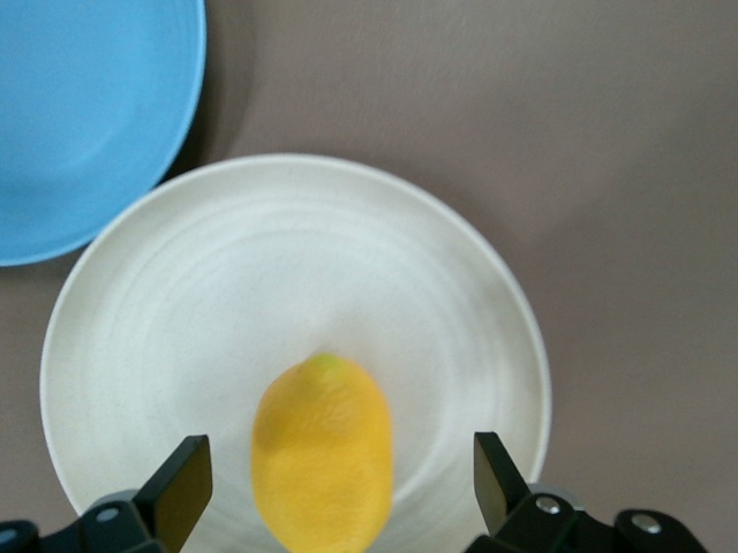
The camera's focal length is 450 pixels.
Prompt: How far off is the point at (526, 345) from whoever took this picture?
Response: around 19.7 cm

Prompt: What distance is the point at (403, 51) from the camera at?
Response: around 20.1 cm

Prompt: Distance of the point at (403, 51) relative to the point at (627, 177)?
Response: around 12.0 cm

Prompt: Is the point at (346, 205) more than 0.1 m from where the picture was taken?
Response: yep

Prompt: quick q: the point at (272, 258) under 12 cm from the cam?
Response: nope

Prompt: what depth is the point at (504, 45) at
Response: around 19.9 cm

